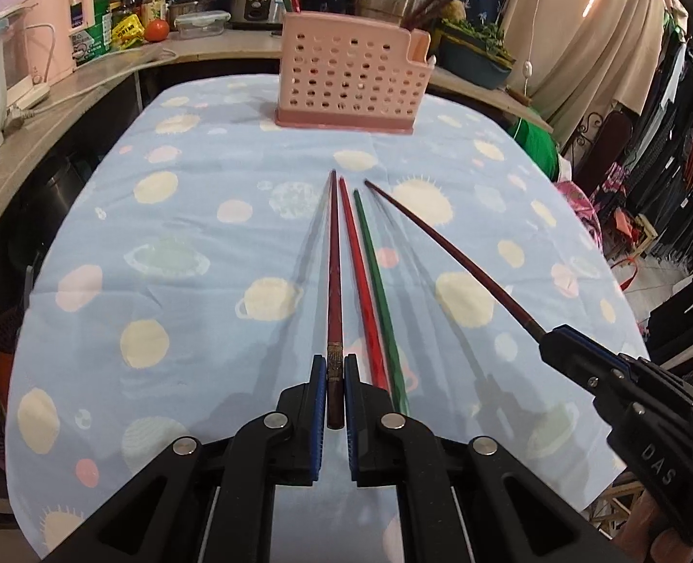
> the spot at (114, 384) or the light blue cloth near (188, 242) nearer to camera
the spot at (114, 384)
> how far apart the spot at (386, 355) and the pink perforated utensil holder near (353, 68)
29.9 centimeters
> Estimate the distance between the camera and the green chopstick near (375, 281).
21.2 centimeters
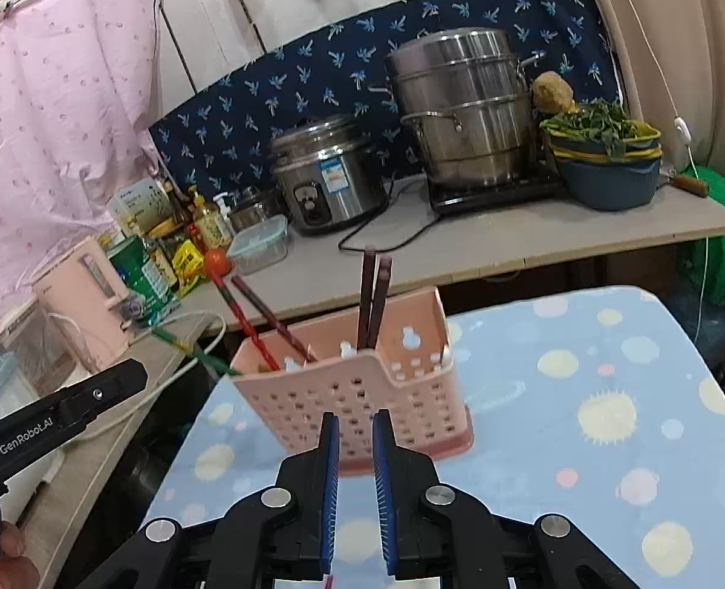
> the pink perforated utensil basket near (352, 392) or the counter near (502, 234) nearer to camera
the pink perforated utensil basket
> how far apart the counter near (502, 234) and the blue spotted cloth near (623, 422)
40.0 centimeters
> Estimate the distance between the camera and the spot at (295, 202).
85.0 centimeters
